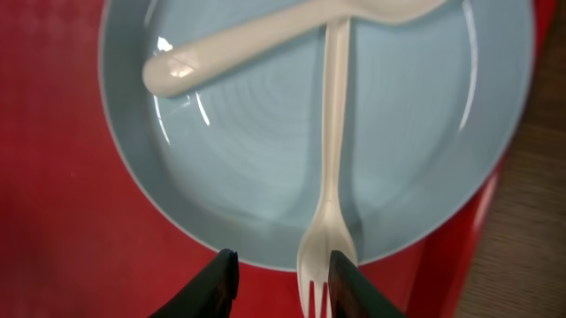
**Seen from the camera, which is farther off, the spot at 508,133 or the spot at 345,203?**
It's the spot at 345,203.

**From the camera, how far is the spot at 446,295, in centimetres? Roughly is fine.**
About 13cm from the camera.

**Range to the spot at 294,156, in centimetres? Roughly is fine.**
Roughly 15cm from the viewpoint.

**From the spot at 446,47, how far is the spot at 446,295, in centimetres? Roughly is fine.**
My estimate is 12cm.

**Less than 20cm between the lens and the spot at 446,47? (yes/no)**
yes

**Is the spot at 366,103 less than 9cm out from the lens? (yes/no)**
no

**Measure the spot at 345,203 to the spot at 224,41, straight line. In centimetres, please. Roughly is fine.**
Straight line: 10cm.

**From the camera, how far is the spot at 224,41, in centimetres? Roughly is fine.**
Roughly 14cm from the viewpoint.

